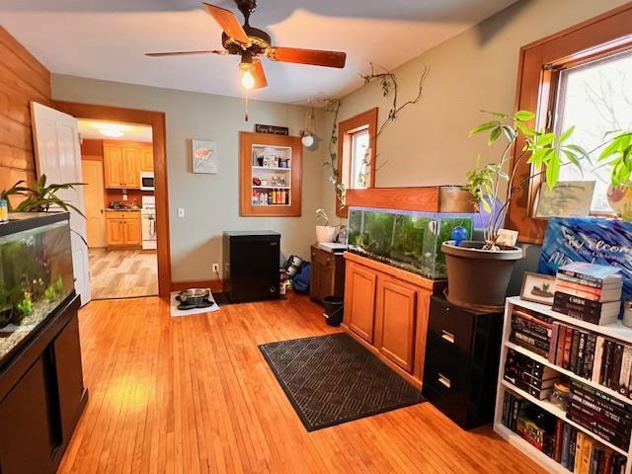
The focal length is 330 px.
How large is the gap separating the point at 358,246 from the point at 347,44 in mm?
1720

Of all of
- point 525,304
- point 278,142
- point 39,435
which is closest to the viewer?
point 39,435

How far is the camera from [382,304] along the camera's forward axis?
2588 mm

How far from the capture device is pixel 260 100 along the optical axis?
436 centimetres

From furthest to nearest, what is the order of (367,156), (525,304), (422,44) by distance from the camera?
(367,156) → (422,44) → (525,304)

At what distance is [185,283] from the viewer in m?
4.28

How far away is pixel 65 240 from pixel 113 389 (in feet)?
3.45

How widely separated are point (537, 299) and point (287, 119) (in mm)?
3761

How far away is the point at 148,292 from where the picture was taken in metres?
4.28

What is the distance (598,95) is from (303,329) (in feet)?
9.07

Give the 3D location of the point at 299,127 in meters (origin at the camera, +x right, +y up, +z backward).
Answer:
(-0.23, 1.53, -4.63)

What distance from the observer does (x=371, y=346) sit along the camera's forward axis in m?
2.75

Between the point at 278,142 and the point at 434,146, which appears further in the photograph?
the point at 278,142

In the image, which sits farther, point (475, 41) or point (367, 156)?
point (367, 156)

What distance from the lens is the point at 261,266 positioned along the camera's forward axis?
4023 mm

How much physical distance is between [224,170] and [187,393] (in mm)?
2885

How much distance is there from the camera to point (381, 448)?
1.72m

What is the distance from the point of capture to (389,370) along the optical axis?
8.07 feet

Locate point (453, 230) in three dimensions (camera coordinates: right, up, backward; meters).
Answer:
(0.88, 0.04, -2.10)

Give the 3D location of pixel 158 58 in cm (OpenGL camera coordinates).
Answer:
(-147, 166, -307)

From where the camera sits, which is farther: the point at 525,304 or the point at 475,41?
the point at 475,41

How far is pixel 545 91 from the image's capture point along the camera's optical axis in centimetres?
196

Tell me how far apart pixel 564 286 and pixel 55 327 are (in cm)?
241
